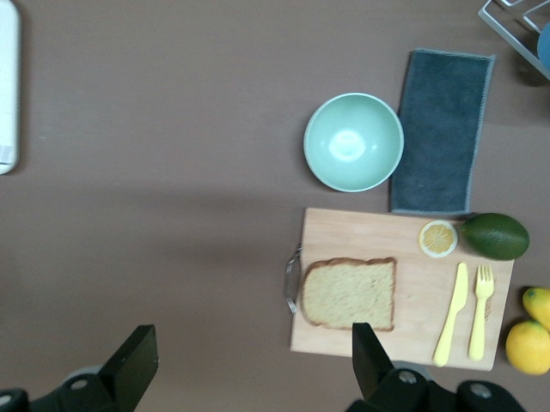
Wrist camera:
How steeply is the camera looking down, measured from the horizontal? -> roughly 82 degrees
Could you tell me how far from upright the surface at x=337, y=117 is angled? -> roughly 57 degrees
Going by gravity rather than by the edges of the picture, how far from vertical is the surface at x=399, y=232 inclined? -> roughly 90 degrees
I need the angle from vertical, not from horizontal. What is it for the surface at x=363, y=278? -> roughly 80 degrees
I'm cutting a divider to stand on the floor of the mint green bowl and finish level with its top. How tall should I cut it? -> roughly 3.7 cm
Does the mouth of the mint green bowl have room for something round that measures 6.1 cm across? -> yes
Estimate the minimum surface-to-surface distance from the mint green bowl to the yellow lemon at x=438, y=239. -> roughly 10.5 cm
